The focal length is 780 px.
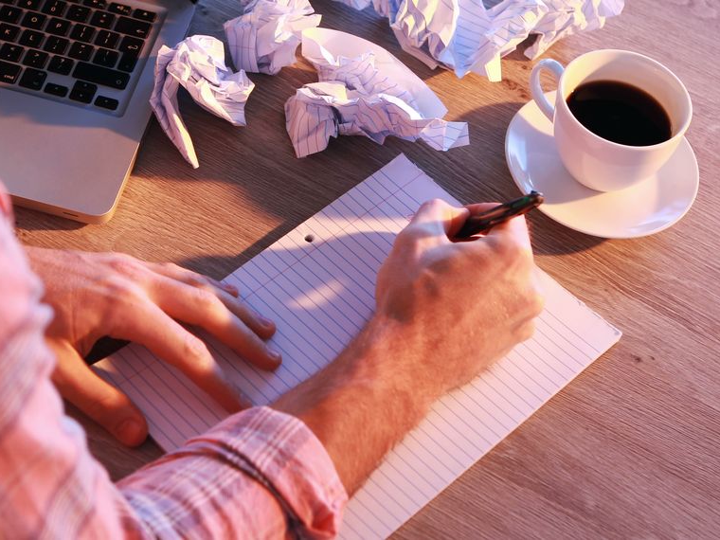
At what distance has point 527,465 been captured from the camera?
703 millimetres

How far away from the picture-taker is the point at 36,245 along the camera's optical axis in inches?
29.4

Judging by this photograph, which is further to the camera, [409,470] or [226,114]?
[226,114]

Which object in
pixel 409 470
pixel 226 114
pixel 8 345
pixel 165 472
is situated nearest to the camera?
pixel 8 345

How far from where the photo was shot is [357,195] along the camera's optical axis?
810 millimetres

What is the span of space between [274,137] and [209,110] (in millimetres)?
75

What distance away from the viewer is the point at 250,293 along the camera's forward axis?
748mm

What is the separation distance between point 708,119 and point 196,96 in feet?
1.91

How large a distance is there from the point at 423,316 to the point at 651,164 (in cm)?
27

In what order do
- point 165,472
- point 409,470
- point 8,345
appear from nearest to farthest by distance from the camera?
point 8,345
point 165,472
point 409,470

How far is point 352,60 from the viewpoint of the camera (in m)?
0.86

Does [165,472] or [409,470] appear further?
[409,470]

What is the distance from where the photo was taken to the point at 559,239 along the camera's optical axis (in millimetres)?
822

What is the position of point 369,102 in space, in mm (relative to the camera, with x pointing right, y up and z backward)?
(9, 174, -809)

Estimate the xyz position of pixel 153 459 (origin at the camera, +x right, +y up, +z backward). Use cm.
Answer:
(-18, -16, -66)

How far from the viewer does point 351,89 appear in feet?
2.81

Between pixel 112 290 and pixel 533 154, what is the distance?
0.47 meters

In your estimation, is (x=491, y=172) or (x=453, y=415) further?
(x=491, y=172)

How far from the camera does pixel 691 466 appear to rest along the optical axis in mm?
722

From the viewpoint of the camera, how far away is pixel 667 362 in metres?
0.77

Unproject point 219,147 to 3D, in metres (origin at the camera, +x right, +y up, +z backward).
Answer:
(-0.15, 0.13, -0.83)

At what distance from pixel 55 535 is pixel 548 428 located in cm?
46

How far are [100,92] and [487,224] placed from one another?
422 millimetres
